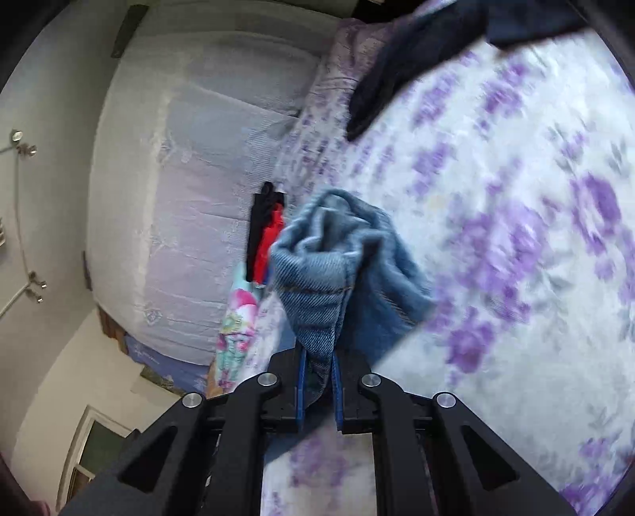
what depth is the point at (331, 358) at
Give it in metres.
Maybe 0.102 metres.

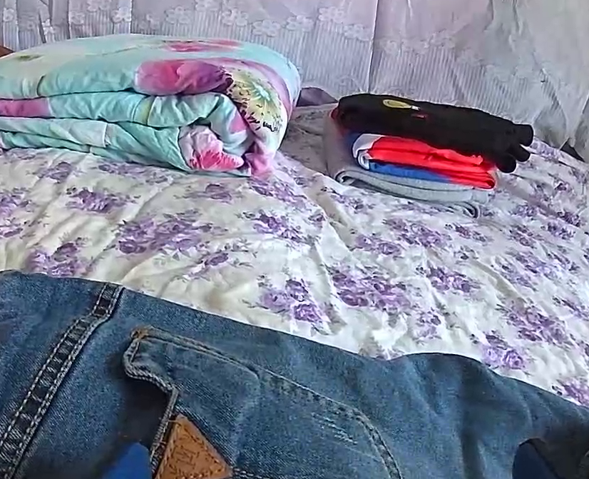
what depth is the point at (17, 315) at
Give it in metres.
Maybe 0.132 metres.

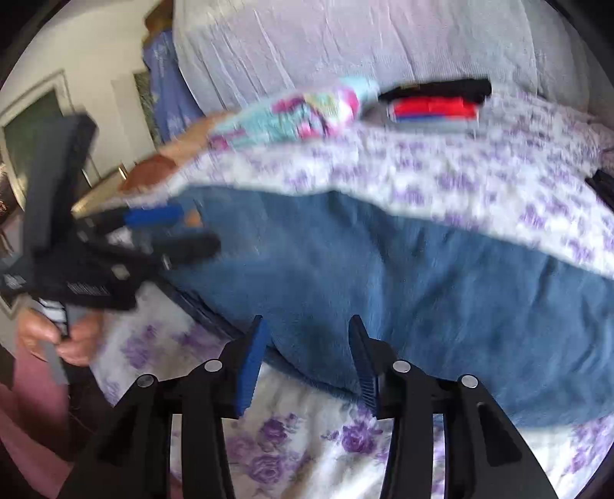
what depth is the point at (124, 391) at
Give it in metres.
Maybe 0.133 metres.

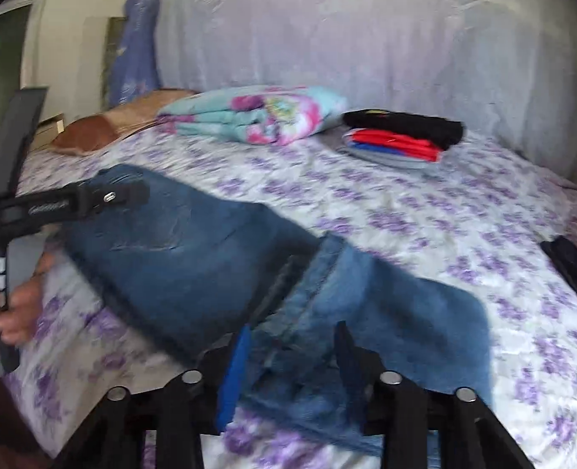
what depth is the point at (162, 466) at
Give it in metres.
Maybe 0.036 metres.

